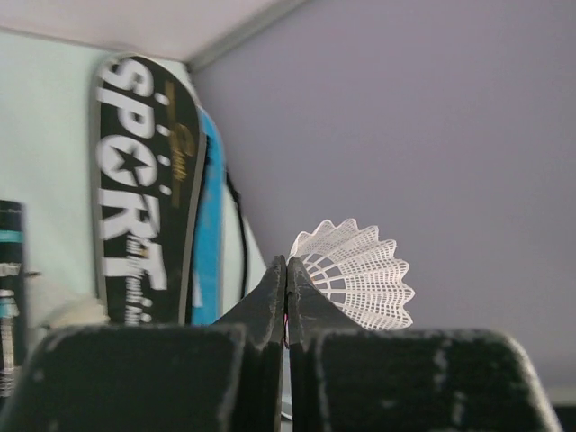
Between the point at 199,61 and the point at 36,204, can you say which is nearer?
the point at 36,204

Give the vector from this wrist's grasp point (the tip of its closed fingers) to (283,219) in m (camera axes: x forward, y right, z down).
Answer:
(0.807, -0.020, -0.016)

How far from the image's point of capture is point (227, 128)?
3.110ft

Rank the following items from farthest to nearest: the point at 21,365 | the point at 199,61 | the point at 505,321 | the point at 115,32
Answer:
the point at 199,61 > the point at 505,321 > the point at 115,32 > the point at 21,365

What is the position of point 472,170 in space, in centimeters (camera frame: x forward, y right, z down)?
(74.1, 38.4, -10.2)

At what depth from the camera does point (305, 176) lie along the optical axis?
89.8 cm

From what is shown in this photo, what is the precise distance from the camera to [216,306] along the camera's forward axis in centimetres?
73.1

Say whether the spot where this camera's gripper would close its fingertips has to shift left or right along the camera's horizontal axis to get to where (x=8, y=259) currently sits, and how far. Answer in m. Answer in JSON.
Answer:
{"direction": "left", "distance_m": 0.319}

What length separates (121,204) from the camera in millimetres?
596

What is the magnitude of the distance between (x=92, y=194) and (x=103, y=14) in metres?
0.305

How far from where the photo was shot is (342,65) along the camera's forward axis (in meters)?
0.788

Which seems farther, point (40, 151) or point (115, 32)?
point (115, 32)

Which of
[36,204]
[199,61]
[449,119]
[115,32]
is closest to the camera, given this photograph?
[36,204]

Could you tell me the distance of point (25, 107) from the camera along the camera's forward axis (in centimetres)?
51.9

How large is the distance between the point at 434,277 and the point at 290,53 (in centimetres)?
63.4

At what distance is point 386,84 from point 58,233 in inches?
26.80

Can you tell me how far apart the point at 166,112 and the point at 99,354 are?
30.53 inches

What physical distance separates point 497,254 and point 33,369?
34.65 inches

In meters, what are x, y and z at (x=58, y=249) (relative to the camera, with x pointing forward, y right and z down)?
(0.505, -0.338, 0.045)

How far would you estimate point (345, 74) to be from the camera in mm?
791

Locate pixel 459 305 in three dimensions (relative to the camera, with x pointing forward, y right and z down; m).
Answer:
(0.835, 0.402, 0.208)

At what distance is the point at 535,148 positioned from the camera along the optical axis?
68.5cm

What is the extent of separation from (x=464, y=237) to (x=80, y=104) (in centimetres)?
81.1

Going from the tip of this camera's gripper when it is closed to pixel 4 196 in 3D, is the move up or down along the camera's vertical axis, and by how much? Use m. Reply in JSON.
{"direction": "up", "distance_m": 0.047}

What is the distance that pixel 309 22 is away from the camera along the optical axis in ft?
2.594

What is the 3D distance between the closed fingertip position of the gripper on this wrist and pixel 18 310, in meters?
0.398

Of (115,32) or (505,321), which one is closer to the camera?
(115,32)
